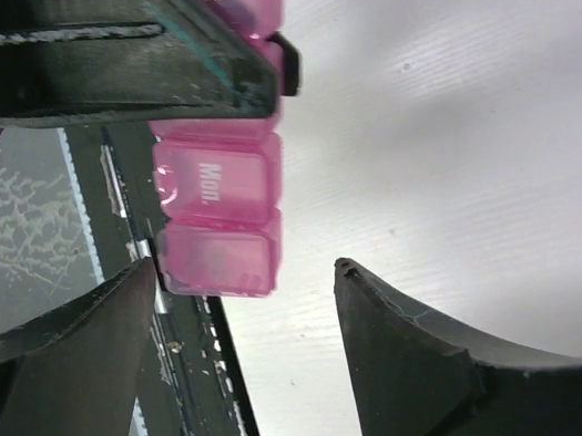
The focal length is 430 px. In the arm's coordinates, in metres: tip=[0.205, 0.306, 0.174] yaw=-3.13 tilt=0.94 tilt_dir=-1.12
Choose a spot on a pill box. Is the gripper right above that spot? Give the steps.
Pill box: pixel (216, 217)
Where the gripper would land: (244, 267)
Gap right in the image ≈ -0.005 m
Gap up in the image ≈ 0.017 m
Image right, in the arm's axes = (cos(yaw), sin(yaw)) = (cos(-3.13), sin(-3.13)) = (-1.000, -0.012)
Image up, in the arm's axes = (-sin(yaw), cos(yaw)) = (0.012, -1.000)
Move = gap right · image right + gap up · image up = -0.005 · (-1.000, -0.012) + 0.017 · (0.012, -1.000) = (0.005, -0.017) m
New position = tip + move = (0.205, 0.306) + (0.005, -0.017) = (0.210, 0.289) m
Distance to move = √(0.005² + (-0.017)²) = 0.018 m
Lined up (within 0.02 m)? 0.018 < 0.02, so yes
